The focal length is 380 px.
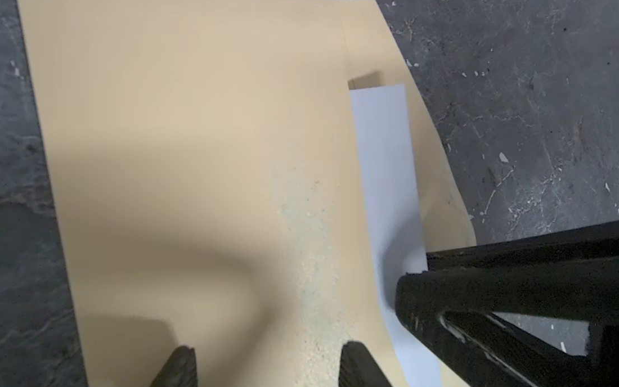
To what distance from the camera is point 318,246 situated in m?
0.13

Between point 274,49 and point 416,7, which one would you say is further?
point 416,7

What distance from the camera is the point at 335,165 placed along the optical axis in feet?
0.45

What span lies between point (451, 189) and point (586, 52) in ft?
0.85

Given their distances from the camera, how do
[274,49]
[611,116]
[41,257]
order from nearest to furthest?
[41,257] → [274,49] → [611,116]

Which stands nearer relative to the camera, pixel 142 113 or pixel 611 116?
pixel 142 113

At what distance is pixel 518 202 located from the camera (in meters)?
0.23

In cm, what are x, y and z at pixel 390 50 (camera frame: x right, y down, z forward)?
(3.5, -6.0, 16.7)

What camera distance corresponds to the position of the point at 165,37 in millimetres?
102

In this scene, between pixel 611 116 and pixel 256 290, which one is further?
pixel 611 116

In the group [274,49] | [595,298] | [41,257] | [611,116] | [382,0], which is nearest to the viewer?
[41,257]

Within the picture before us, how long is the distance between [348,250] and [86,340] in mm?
84

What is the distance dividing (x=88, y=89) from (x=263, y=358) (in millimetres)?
84

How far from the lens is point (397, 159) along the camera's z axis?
0.16m

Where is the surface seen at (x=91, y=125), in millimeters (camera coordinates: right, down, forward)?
(-55, -16, 88)

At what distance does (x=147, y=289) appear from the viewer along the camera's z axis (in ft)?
0.31

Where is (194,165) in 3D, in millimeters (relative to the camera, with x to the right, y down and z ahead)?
(-33, -8, 104)

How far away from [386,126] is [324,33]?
44mm

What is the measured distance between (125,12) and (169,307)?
7.6 cm

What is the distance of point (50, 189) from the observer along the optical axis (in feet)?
0.27

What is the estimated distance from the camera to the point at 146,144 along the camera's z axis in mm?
97

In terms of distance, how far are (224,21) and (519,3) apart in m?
0.24

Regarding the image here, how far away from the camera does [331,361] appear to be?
0.420ft
